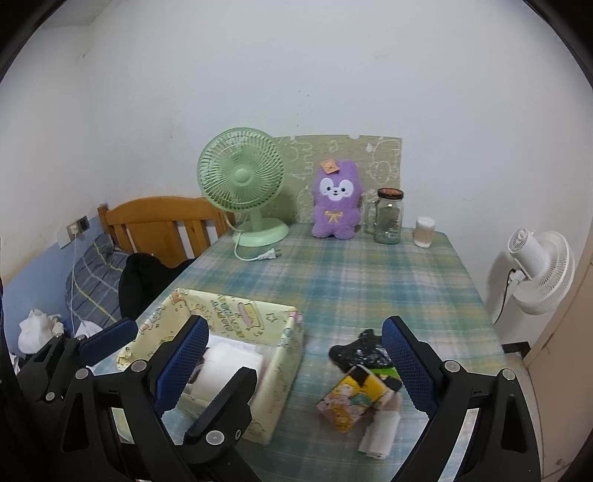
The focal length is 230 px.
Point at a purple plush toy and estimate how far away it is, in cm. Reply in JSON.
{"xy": [336, 191], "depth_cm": 58.3}
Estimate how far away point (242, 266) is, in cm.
54.1
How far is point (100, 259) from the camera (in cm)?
87.5
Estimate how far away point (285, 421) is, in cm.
22.8
